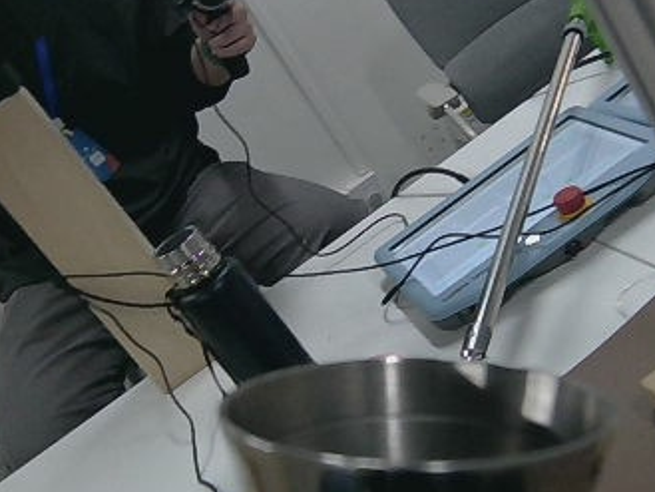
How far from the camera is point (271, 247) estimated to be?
1.345 m

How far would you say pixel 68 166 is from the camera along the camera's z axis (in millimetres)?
1050

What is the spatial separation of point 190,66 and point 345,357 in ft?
2.181

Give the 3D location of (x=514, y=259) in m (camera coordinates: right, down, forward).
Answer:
(0.174, 0.013, 0.862)

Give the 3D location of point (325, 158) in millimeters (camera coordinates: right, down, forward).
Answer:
(-5, -237, 2493)

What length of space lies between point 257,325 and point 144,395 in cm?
39.7

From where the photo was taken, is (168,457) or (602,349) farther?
(168,457)

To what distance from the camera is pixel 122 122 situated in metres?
1.457

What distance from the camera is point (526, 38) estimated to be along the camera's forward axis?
2025 mm

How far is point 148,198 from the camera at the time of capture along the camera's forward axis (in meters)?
1.462

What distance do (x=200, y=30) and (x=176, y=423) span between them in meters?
0.535

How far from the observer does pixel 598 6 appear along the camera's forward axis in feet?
1.628

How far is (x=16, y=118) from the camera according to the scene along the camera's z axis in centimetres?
102.1

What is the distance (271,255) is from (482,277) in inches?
20.52

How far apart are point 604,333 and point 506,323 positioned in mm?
112

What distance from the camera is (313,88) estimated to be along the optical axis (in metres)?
2.440

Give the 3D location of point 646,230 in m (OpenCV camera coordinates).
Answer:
(0.290, -0.015, 0.842)

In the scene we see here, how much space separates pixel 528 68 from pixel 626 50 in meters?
1.564

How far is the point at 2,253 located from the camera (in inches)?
58.45
